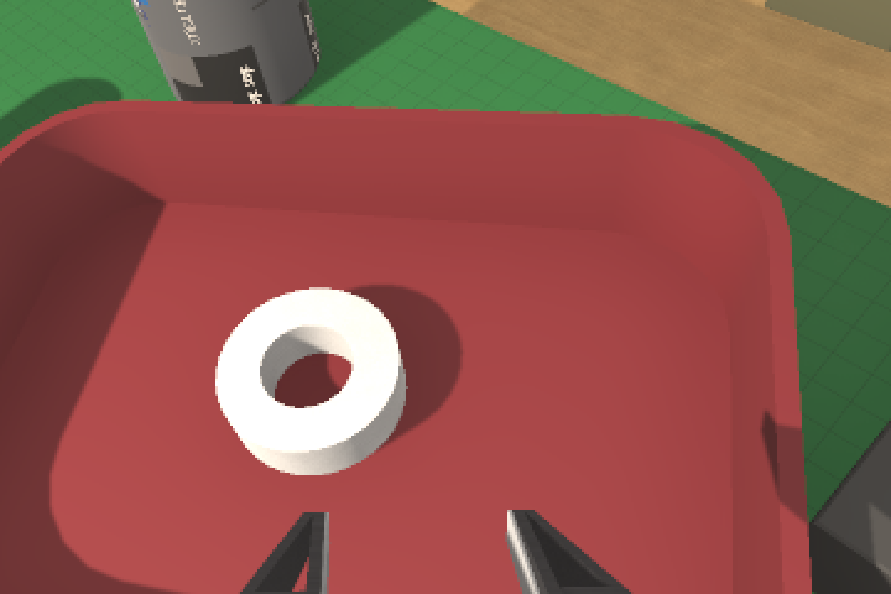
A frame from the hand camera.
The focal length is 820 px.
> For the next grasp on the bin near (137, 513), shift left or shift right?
left
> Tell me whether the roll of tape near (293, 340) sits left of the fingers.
Yep.
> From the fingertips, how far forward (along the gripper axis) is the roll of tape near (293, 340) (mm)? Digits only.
157
